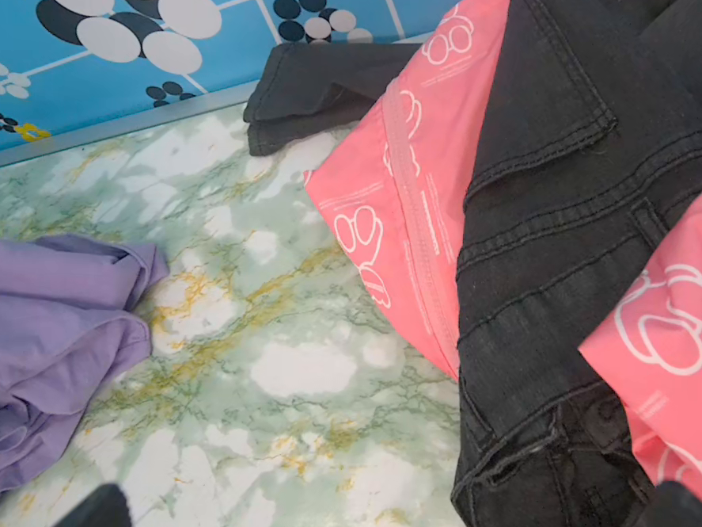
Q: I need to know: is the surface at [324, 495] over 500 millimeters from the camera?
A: No.
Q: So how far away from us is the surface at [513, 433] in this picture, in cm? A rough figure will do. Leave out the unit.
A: 25
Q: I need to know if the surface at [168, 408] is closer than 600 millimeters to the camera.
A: Yes.
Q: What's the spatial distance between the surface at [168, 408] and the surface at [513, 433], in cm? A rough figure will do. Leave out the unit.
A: 29
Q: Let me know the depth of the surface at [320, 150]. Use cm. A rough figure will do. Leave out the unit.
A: 46
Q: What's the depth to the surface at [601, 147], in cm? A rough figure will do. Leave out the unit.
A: 28
